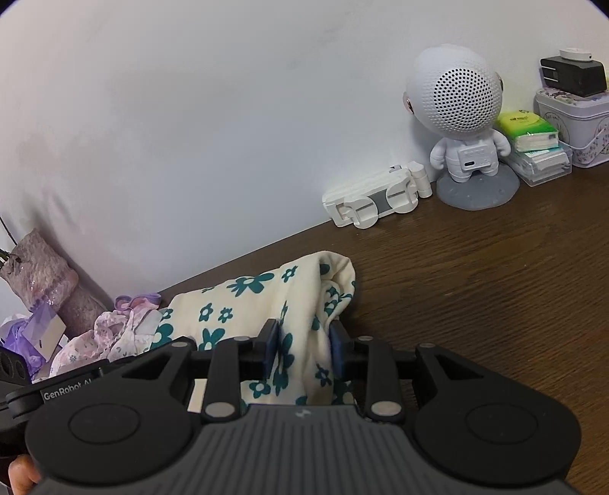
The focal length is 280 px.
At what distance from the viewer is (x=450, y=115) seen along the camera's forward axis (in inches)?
6.84

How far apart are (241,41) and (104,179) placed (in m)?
0.256

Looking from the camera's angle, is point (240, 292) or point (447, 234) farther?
point (447, 234)

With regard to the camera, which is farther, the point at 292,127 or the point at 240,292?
the point at 292,127

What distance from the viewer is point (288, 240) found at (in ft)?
1.059

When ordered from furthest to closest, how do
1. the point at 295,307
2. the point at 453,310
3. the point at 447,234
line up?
the point at 447,234, the point at 453,310, the point at 295,307

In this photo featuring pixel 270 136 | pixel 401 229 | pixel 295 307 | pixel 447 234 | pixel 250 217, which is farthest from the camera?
pixel 250 217

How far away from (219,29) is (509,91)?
0.296 metres

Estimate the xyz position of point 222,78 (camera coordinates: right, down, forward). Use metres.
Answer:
(-0.081, -0.176, 0.230)

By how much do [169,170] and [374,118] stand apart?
0.235 meters

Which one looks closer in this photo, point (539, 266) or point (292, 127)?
point (539, 266)

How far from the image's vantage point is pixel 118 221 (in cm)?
35.1

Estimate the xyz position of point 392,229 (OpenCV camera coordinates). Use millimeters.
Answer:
(79, -26, 244)

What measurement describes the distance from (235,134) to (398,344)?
9.70 inches

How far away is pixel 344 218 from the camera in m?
0.283

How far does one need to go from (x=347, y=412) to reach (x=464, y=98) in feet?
0.684

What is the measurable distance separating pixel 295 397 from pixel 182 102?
28.9 centimetres

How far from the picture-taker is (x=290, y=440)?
47 millimetres

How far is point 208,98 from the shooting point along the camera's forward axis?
243 millimetres

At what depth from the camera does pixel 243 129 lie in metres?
0.265

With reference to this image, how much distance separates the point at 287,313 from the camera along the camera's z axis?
13.3cm

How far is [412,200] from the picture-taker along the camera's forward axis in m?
0.245

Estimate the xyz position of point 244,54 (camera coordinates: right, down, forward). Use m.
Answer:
(-0.057, -0.193, 0.214)
